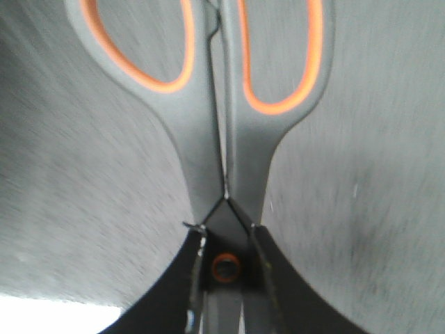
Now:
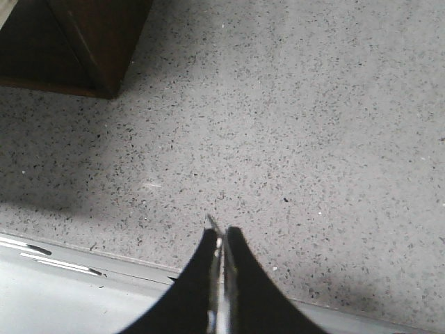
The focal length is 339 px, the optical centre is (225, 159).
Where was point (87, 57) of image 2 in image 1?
out of view
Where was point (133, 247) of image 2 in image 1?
out of view
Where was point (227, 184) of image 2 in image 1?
out of view
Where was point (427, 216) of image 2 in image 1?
out of view
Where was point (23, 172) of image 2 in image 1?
out of view
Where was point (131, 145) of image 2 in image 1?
out of view
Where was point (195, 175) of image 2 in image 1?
out of view
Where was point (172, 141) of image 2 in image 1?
out of view
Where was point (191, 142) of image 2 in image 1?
out of view
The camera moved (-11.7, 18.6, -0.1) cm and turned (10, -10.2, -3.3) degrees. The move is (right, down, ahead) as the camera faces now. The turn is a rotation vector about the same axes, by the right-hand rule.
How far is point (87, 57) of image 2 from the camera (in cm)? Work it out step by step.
In image 1: out of view, so can't triangulate
Estimated depth ≈ 25.5 cm
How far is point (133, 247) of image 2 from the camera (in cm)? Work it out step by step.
In image 1: out of view, so can't triangulate
Estimated depth ≈ 24.7 cm
